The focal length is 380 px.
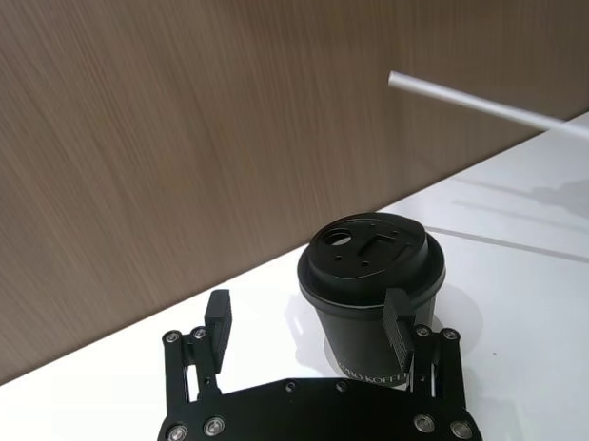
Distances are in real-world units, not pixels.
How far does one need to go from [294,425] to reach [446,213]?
0.357 m

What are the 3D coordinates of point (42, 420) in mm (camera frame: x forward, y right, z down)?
(275, -185, 147)

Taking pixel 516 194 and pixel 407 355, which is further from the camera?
pixel 516 194

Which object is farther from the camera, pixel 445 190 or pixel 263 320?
pixel 445 190

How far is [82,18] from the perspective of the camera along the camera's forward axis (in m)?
0.266

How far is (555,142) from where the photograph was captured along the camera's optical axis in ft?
1.834

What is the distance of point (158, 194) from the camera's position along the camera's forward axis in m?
0.329

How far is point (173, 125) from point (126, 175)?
5.7 cm

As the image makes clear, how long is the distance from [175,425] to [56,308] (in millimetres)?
257

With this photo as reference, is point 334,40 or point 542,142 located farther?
point 542,142

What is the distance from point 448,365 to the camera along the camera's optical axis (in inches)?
5.63

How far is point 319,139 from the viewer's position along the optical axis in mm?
390

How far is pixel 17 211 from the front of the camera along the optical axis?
0.930 ft

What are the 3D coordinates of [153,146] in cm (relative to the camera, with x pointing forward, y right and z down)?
(31.5, -11.9, -6.2)

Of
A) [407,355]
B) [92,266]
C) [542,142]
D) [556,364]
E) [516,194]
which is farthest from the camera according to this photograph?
[542,142]

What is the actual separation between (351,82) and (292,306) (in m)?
0.235

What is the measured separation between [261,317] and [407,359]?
0.198 meters

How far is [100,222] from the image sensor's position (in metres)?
0.313

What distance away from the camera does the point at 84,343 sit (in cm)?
33.7

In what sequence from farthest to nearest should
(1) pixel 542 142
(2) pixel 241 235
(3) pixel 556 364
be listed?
(1) pixel 542 142 → (2) pixel 241 235 → (3) pixel 556 364

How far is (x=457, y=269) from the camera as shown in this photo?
33.4 centimetres

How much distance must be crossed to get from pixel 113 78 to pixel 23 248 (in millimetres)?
151

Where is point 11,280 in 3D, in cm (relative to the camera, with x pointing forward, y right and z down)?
(29.6, -22.4, 4.8)
